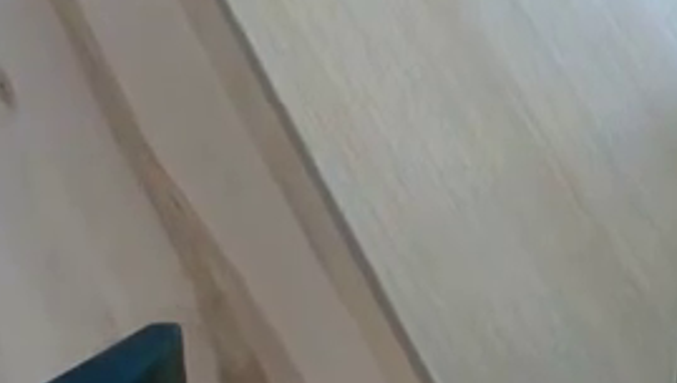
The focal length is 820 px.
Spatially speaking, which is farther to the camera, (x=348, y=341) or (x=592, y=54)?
(x=348, y=341)

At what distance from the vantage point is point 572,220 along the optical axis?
225mm

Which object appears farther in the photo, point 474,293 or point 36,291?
point 36,291

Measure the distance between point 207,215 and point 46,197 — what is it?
7.0 centimetres

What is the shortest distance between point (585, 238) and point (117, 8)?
273mm

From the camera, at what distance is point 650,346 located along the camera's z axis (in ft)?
0.70

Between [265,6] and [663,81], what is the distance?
12.1cm

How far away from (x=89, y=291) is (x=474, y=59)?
0.653 ft

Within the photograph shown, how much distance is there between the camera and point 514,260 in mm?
219

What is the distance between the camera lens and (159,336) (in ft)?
0.34

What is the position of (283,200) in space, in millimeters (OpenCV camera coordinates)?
(-25, 4, 377)

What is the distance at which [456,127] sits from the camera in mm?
233

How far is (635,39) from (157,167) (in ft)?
0.71

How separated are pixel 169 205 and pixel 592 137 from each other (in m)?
0.20

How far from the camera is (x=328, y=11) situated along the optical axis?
245 millimetres

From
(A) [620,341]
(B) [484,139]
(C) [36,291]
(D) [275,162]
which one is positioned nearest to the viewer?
(A) [620,341]

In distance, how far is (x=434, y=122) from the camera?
233 mm

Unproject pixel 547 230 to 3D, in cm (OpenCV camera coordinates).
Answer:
(5.8, 1.1, 22.3)

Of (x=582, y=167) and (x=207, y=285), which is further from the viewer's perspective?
(x=207, y=285)

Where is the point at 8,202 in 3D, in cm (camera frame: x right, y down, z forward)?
(-14.3, 0.5, 36.3)

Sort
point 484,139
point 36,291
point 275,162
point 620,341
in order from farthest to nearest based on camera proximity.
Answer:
point 275,162
point 36,291
point 484,139
point 620,341

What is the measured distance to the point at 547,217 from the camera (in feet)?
0.74

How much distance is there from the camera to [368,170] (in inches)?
8.90
